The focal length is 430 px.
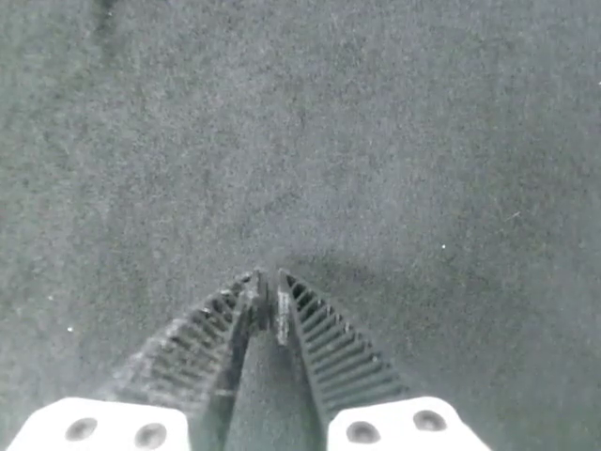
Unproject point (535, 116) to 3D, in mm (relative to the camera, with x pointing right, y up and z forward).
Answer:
(85, 37, 152)

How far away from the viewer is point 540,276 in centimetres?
15.2

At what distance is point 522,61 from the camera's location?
5.95 inches

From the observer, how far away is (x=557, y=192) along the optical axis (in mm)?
153

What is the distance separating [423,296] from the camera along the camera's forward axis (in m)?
0.14

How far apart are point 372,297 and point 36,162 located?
11.2 cm

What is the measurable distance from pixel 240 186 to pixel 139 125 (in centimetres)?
3.6

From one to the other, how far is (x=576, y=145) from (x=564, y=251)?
38 millimetres

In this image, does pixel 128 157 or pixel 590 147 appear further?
pixel 590 147

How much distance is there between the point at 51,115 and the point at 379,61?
0.10m

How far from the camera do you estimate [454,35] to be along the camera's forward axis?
0.15 metres

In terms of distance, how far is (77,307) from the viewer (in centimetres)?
12.8

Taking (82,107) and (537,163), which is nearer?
(82,107)

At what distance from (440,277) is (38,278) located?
0.417ft

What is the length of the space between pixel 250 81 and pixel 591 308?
0.14 metres

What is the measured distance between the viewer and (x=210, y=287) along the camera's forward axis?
13.3 centimetres

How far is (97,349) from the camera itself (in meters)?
0.13

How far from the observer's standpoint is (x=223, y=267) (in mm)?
133

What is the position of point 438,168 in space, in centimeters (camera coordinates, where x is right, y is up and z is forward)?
(4.9, 1.8, 14.6)

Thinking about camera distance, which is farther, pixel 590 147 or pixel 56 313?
pixel 590 147

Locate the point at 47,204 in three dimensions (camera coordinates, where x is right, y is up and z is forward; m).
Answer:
(-0.074, 0.005, 0.128)
